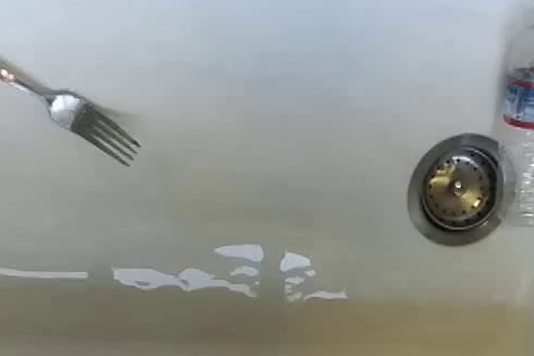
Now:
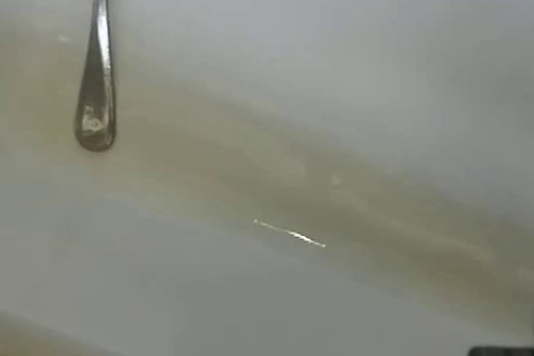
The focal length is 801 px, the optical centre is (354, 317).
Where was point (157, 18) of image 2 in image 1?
out of view
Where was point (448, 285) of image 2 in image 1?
[218, 344]
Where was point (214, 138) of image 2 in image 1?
[13, 304]
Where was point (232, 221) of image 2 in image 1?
[47, 354]
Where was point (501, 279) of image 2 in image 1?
[253, 328]
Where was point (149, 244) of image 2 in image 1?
out of view
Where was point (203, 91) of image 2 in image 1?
out of view
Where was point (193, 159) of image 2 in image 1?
[3, 323]
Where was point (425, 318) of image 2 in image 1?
out of view
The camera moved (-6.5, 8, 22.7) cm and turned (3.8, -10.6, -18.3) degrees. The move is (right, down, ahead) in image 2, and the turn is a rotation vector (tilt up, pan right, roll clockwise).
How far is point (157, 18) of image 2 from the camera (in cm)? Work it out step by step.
In image 1: out of view, so can't triangulate
Depth by eye ≈ 48.8 cm
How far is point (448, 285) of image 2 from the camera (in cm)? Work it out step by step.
In image 1: (218, 344)
Lens distortion: small
Without the rotation = (218, 344) rotated by (-3.8, 10.6, 18.3) degrees = (355, 376)
Parallax in x = 355 - 448 = -93 px
Pixels from centre = 355 - 354 = 1 px
Depth = (focal length · move right - pixels from centre · move ahead) / parallax = (801 · (-6.5) - 1 · 22.7) / (-93) = (-5206.5 - 22.7) / (-93) = -5229.2 / (-93) = 56.2 cm
